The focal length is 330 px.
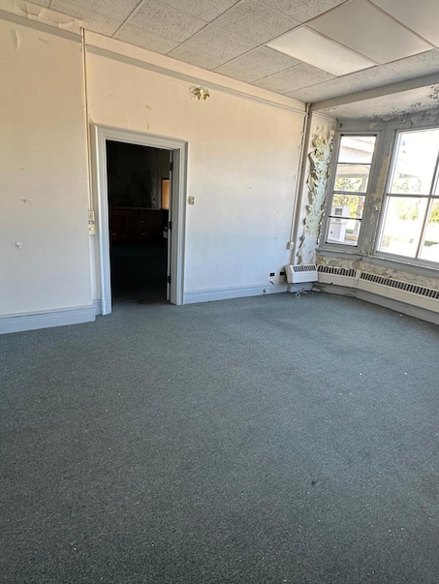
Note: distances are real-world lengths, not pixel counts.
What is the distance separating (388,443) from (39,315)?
3384mm

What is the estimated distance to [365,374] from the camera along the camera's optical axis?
2865 mm

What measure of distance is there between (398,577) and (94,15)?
172 inches

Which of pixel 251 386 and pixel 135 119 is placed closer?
pixel 251 386

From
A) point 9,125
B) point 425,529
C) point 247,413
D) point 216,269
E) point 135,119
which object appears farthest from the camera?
point 216,269

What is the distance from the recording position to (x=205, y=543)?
4.68 feet

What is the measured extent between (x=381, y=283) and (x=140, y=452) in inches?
168

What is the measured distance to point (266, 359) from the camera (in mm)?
3072

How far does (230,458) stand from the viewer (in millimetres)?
1899

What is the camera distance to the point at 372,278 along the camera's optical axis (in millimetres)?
4966

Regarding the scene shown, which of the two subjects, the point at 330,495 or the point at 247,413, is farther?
the point at 247,413

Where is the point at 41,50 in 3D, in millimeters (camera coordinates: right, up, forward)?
(-1554, 2129, 3035)

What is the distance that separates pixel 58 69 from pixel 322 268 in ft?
14.4

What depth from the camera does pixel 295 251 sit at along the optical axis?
537 centimetres

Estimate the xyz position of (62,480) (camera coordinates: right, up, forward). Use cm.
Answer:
(-79, -97, 174)

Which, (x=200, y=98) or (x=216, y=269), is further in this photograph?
(x=216, y=269)

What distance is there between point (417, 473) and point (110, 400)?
6.65 ft

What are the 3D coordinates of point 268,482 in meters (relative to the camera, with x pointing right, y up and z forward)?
(0.28, -1.03, 1.74)

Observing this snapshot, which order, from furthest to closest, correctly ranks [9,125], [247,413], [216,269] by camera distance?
[216,269], [9,125], [247,413]

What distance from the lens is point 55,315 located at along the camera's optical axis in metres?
3.62

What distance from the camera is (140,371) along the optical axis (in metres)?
2.80

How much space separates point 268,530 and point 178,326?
8.15 feet

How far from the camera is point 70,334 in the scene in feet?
11.3
